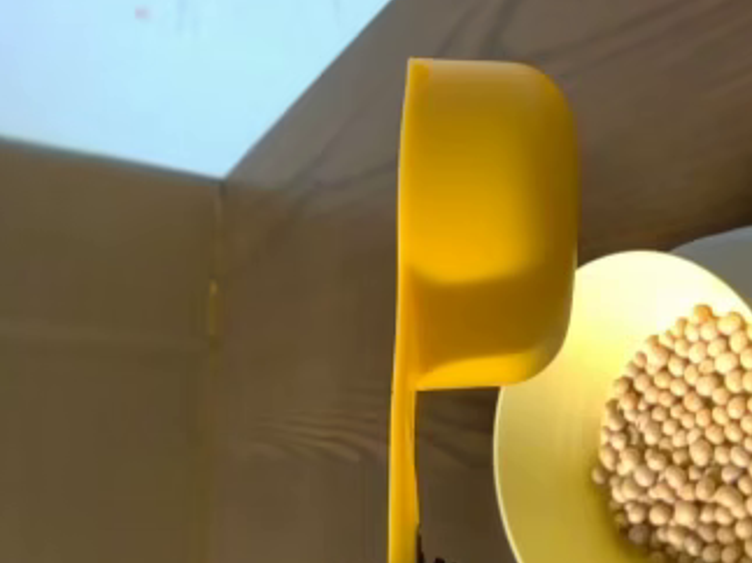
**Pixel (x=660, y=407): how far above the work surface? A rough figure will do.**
around 0.05 meters

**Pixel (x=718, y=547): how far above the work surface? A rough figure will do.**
around 0.05 meters

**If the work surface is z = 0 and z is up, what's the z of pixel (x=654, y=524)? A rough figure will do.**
around 0.05 meters

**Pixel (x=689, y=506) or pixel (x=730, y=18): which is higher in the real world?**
pixel (x=689, y=506)

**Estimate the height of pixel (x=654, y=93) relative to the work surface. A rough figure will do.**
around 0.00 meters

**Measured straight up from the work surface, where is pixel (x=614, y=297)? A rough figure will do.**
around 0.07 meters

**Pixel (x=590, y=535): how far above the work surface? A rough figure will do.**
around 0.06 meters

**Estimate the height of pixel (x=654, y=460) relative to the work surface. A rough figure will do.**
around 0.05 meters

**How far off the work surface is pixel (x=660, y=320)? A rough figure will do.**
around 0.05 meters

